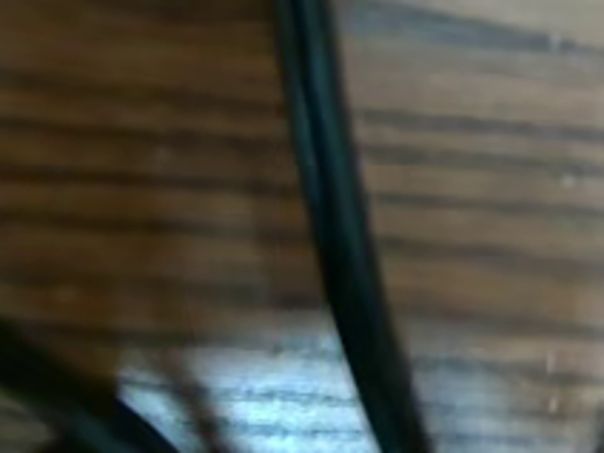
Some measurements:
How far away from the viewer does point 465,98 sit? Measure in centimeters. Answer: 9 cm
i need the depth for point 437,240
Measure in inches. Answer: 4 in
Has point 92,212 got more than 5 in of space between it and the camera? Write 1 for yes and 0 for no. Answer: 0
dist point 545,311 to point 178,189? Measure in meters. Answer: 0.04 m
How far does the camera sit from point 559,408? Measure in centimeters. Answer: 10 cm
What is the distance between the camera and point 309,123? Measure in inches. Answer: 3 in
